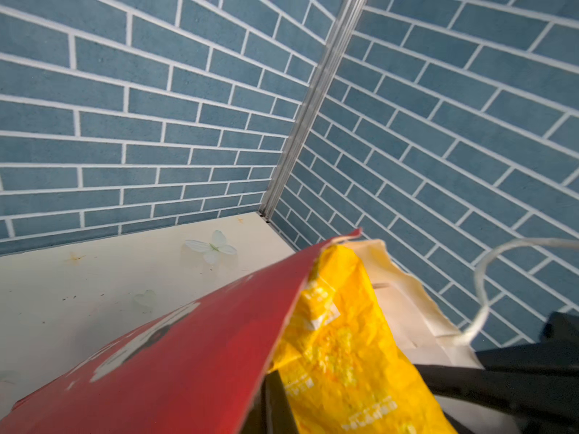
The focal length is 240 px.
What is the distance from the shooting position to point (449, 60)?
0.49m

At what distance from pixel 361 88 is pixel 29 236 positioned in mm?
695

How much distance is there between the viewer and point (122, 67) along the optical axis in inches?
13.04

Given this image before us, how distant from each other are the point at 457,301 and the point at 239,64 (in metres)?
0.60

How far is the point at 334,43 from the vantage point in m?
0.59

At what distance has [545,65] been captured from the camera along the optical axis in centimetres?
42.6

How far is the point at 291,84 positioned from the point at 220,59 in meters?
0.20

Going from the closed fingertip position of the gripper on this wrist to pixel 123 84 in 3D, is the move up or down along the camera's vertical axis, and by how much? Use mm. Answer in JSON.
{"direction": "up", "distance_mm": 236}

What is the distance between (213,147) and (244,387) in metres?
0.52

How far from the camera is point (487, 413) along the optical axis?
116 mm

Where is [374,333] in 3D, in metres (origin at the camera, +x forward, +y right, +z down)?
(0.100, 0.034, 0.045)

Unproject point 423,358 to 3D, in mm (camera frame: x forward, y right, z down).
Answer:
(118, 63, 63)

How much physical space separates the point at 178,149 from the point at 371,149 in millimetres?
421

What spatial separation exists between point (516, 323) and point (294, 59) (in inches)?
25.14

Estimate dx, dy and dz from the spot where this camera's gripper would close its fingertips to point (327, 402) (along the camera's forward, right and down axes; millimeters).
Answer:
(1, 25, 8)

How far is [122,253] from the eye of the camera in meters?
0.41

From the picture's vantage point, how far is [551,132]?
427 mm

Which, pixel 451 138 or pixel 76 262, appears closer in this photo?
pixel 76 262

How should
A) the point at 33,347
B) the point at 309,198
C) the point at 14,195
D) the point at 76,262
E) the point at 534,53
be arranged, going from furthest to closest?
the point at 309,198 > the point at 534,53 > the point at 76,262 > the point at 14,195 > the point at 33,347

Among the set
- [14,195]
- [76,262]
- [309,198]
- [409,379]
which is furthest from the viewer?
[309,198]

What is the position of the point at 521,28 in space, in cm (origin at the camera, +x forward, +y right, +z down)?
(43.8, 34.6, -26.5)

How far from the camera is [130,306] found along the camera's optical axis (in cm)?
34.9

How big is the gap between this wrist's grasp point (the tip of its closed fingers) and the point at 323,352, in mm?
27

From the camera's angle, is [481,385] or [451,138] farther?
[451,138]

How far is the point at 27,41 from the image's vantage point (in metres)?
0.26

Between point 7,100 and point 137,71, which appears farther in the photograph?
point 137,71

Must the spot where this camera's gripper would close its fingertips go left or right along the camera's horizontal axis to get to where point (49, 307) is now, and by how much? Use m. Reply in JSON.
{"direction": "left", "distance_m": 0.324}
